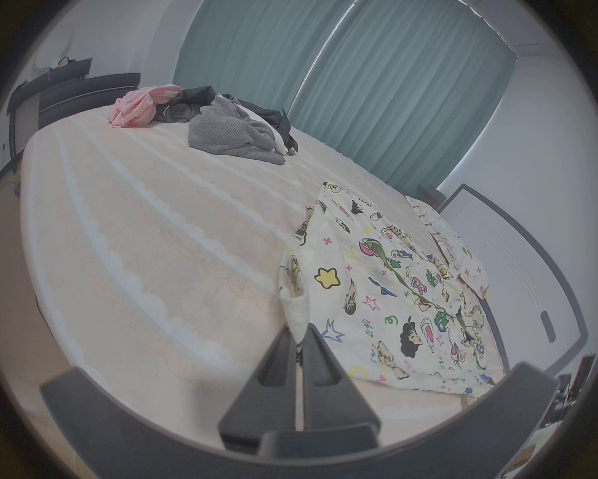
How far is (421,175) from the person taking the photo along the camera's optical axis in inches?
51.75

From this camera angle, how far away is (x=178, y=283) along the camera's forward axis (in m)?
0.11

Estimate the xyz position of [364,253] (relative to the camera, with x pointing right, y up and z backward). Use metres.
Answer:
(0.105, -0.022, -0.242)

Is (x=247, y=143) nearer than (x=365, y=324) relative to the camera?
No

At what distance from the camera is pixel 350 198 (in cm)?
37.3

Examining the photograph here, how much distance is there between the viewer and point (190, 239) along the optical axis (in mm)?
141

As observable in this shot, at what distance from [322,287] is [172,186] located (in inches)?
8.74

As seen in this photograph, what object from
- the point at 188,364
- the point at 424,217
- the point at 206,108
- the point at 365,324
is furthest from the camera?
the point at 424,217

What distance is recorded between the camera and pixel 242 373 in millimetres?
89

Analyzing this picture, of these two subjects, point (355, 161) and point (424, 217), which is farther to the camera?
point (355, 161)

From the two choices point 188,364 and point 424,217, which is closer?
point 188,364

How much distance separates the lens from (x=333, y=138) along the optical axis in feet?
4.24

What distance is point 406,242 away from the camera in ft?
1.27

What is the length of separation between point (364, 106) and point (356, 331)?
1626mm

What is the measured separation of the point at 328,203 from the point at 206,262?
25.3 cm

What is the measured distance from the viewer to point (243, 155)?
1.063 feet

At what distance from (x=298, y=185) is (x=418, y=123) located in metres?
1.57

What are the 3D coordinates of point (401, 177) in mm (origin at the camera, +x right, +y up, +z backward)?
(1024, 616, -1372)

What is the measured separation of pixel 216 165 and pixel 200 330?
269 millimetres

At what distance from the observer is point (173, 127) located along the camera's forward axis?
30.4 centimetres

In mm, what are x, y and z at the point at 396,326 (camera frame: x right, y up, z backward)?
(117, -104, -159)

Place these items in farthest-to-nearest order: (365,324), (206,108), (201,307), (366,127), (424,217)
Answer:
(366,127), (424,217), (206,108), (365,324), (201,307)

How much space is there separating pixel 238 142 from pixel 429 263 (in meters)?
0.58
